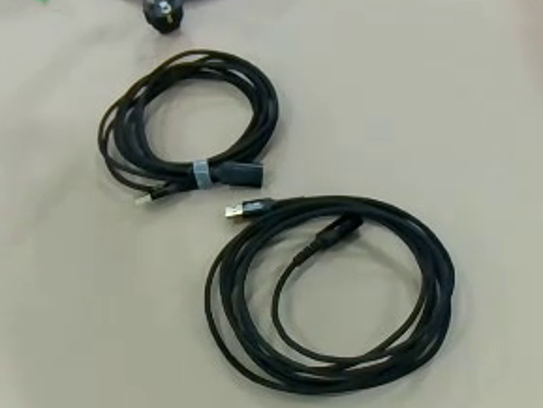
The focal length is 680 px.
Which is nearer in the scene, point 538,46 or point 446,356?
point 446,356

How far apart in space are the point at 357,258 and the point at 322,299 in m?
0.039

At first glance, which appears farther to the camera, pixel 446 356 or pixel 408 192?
pixel 408 192

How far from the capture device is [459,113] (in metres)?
0.523

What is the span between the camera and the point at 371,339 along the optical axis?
438 mm

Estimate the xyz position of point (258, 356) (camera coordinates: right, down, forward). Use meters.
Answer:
(-0.009, 0.098, 0.433)

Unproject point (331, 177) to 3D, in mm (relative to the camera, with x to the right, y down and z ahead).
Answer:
(44, -20, 509)

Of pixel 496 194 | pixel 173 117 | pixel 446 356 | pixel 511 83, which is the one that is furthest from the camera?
pixel 173 117

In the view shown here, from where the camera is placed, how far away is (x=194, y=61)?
0.579m

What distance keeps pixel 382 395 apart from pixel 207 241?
0.171m

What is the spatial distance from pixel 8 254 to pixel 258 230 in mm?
210

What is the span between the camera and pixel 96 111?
589 millimetres

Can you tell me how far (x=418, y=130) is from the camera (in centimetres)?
52.0

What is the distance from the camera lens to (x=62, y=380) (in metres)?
0.461

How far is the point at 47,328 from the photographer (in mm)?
486

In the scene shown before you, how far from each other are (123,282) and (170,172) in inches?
3.56

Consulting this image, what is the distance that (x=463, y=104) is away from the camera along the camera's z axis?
528 millimetres

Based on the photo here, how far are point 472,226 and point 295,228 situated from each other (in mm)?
126

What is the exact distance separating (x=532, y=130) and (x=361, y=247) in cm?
16.8

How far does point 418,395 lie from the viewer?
41.3 centimetres

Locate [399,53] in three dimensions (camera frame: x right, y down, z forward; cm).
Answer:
(10.5, -13.0, 56.6)

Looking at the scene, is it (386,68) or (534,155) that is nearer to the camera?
(534,155)

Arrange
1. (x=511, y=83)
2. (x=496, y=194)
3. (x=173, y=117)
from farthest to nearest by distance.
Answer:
(x=173, y=117), (x=511, y=83), (x=496, y=194)
